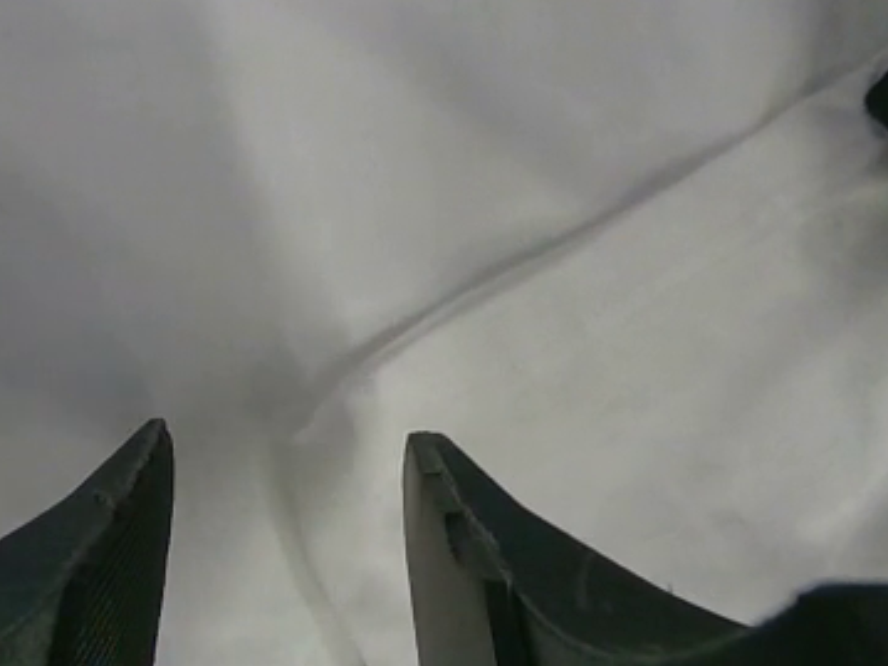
Q: How far in the gripper's pointing direction does the white cloth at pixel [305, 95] lie beyond the fingertips?
A) 51 mm
B) 96 mm
A: A
Q: What lateral offset separates the white cloth from the gripper's fingertips?
A: 2 mm to the right
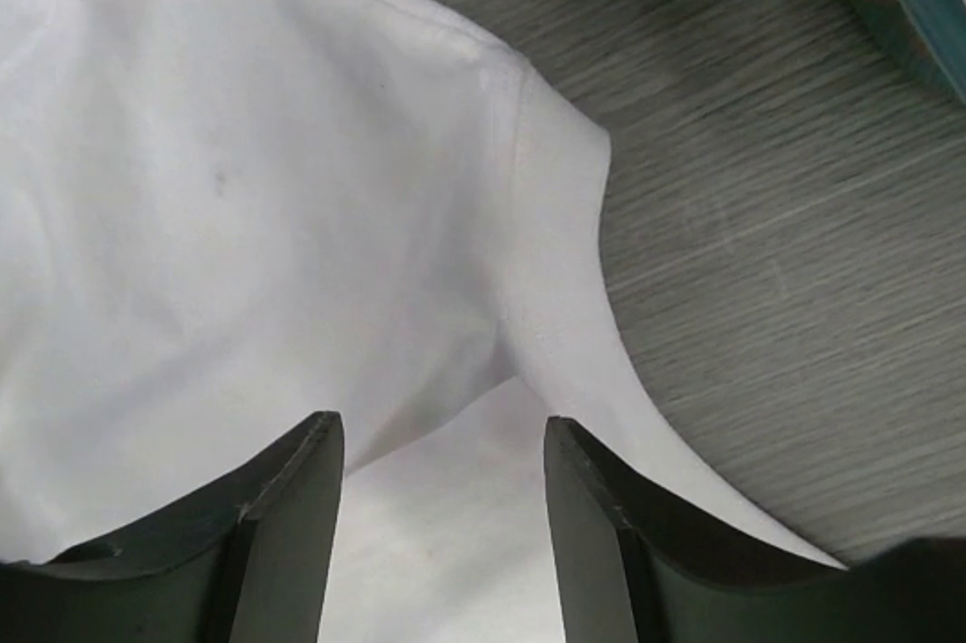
Q: How far in the gripper's pointing direction does the white cloth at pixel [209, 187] lie beyond the fingertips?
A) 38 mm
B) 272 mm
C) 73 mm
D) 141 mm
A: C
Q: What lateral offset separates the white cloth from the gripper's fingertips?
A) 63 mm to the right
B) 63 mm to the left
A: B
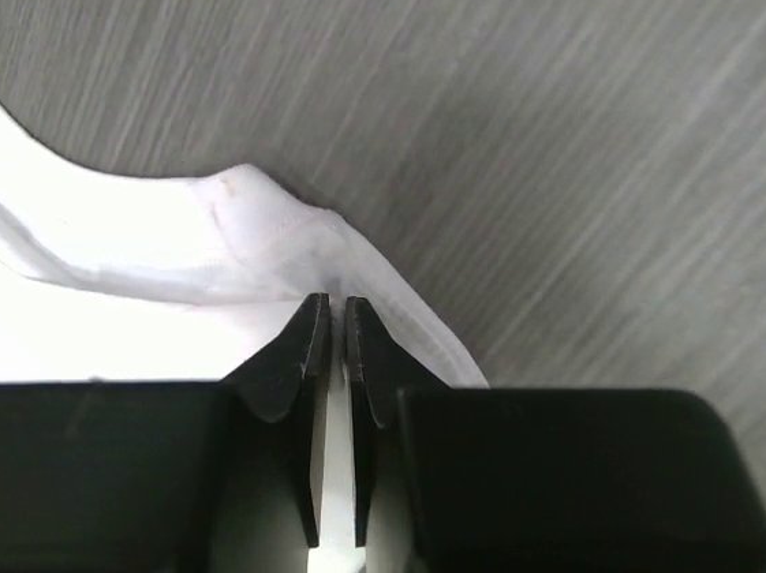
Q: How far in the gripper's pointing direction does the white cloth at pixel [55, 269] lie beyond the fingertips?
A) 32 mm
B) 15 mm
A: A
Q: What lateral offset separates the white cloth from the gripper's fingertips?
A) 101 mm to the left
B) 101 mm to the right
A: A
